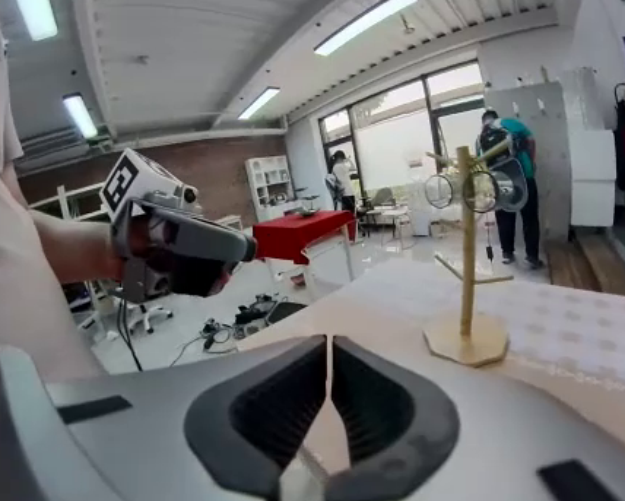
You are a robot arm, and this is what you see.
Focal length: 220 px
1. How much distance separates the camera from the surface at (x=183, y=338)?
1.89 metres
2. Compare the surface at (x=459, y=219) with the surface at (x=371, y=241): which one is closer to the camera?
the surface at (x=459, y=219)
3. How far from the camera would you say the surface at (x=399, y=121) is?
3.38 metres
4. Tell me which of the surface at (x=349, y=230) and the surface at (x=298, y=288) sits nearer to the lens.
the surface at (x=349, y=230)
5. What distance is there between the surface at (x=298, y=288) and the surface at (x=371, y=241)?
1.65 metres
